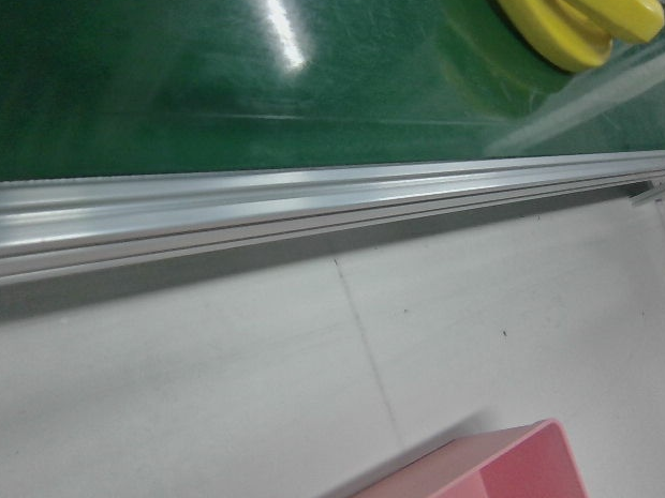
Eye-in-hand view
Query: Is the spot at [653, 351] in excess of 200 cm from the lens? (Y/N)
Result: N
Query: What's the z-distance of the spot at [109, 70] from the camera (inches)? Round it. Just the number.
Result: 8
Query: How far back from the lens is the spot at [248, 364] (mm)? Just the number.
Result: 394
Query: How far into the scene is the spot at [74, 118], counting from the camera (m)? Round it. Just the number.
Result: 0.18
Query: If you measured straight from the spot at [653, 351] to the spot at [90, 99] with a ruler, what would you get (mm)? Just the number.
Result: 905
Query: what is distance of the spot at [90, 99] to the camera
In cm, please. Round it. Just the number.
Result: 19
